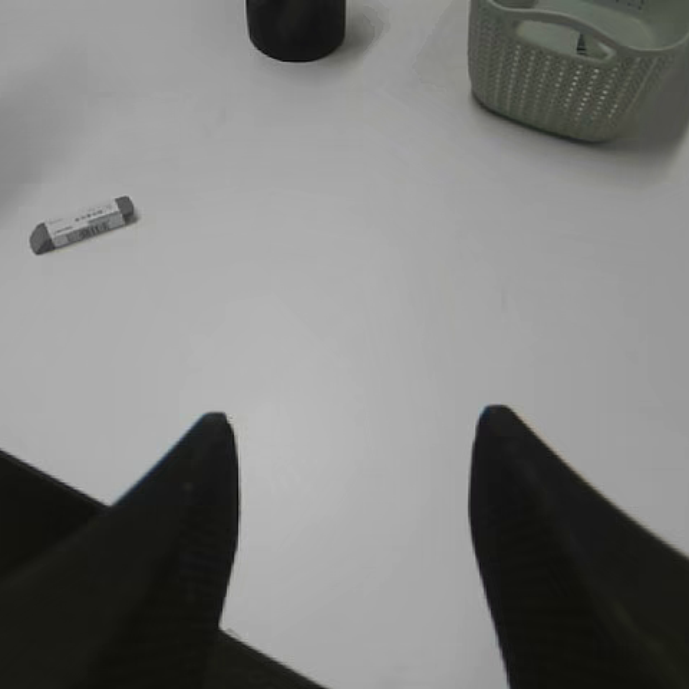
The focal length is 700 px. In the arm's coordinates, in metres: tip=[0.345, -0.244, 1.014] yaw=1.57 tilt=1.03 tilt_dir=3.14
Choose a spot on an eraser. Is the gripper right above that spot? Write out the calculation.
Eraser: pixel (83, 224)
Where the gripper would land: (349, 675)
Error right in the image: about -0.163 m
Error up in the image: about 0.252 m
Image right, in the arm's axes = (cos(yaw), sin(yaw)) = (cos(1.57), sin(1.57)) = (0.001, 1.000)
Image up, in the arm's axes = (-sin(yaw), cos(yaw)) = (-1.000, 0.001)
Move = error right * image right + error up * image up = -0.163 * (0.001, 1.000) + 0.252 * (-1.000, 0.001) = (-0.252, -0.163) m
Goal = tip + move = (0.345, -0.244) + (-0.252, -0.163) = (0.093, -0.407) m
Distance to move = sqrt((-0.252)^2 + (-0.163)^2) = 0.300 m
Lined up (within 0.02 m)? 0.300 >= 0.02, so no
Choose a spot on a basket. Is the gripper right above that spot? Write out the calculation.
Basket: pixel (572, 86)
Where the gripper would land: (349, 675)
Error right in the image: about 0.150 m
Error up in the image: about 0.345 m
Image right, in the arm's axes = (cos(yaw), sin(yaw)) = (cos(1.57), sin(1.57)) = (0.001, 1.000)
Image up, in the arm's axes = (-sin(yaw), cos(yaw)) = (-1.000, 0.001)
Move = error right * image right + error up * image up = 0.150 * (0.001, 1.000) + 0.345 * (-1.000, 0.001) = (-0.345, 0.150) m
Goal = tip + move = (0.345, -0.244) + (-0.345, 0.150) = (0.000, -0.094) m
Distance to move = sqrt((-0.345)^2 + 0.150^2) = 0.376 m
Lined up (within 0.02 m)? 0.376 >= 0.02, so no
